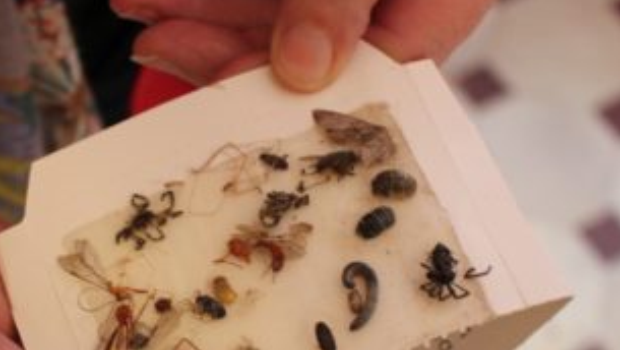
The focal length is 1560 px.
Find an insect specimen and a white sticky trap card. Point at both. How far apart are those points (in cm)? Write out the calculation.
Insect specimen: pixel (112, 300), depth ≈ 34.5 cm
White sticky trap card: pixel (269, 261), depth ≈ 34.3 cm
Gap across the image ≈ 3.5 cm
Depth gap = 34.5 - 34.3 = 0.2 cm
Total distance = sqrt(gap across the image^2 + depth gap^2) = sqrt(3.5^2 + 0.2^2) = 3.5 cm
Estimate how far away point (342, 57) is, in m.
0.352
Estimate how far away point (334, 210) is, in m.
0.346
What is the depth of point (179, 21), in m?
0.363
